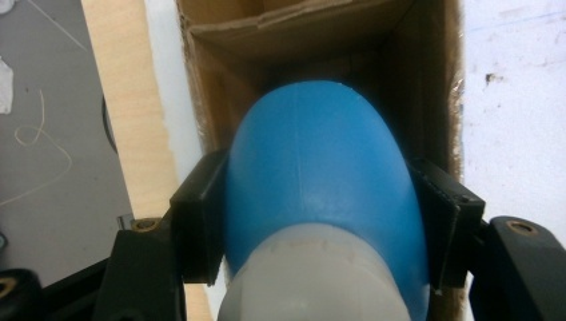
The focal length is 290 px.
> Where in the image can you see the box? It may not be in the frame, in which case answer "missing".
(294, 34)
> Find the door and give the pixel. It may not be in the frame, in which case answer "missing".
missing
